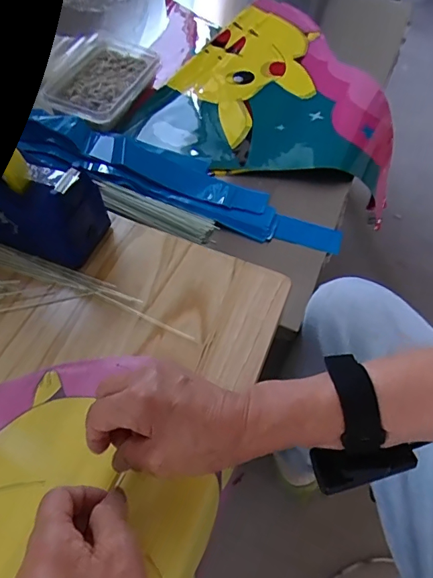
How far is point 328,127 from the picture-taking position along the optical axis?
2.189 ft

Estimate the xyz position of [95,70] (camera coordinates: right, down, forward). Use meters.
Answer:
(-0.184, -0.331, 0.670)

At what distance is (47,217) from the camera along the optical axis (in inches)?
16.93

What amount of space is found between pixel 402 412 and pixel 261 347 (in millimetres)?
164

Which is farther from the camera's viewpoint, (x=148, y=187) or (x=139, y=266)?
(x=148, y=187)

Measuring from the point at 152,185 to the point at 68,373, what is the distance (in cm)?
28.2

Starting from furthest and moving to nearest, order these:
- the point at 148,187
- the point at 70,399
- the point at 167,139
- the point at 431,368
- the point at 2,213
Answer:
the point at 167,139 > the point at 148,187 > the point at 2,213 > the point at 70,399 > the point at 431,368

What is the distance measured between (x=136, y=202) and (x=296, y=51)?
41.6 centimetres

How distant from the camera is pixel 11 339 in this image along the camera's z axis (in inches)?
16.65

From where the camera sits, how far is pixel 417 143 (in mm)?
1327

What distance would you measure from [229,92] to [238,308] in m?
0.410

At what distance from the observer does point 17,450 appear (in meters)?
0.368

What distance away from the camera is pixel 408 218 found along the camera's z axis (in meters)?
1.185

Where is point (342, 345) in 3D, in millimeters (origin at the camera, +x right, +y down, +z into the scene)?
(129, 58, 454)

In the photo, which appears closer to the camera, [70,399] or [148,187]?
[70,399]

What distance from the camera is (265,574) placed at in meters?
0.775

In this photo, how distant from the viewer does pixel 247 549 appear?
79.6 cm

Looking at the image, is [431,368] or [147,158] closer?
[431,368]

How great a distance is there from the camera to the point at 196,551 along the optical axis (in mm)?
344

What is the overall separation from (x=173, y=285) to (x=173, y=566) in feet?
0.813

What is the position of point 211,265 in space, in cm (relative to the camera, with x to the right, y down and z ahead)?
(-0.5, -2.6, 47.6)

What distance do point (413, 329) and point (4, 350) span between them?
0.396 metres

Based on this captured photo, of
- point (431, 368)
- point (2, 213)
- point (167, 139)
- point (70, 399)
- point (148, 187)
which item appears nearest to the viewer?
point (431, 368)
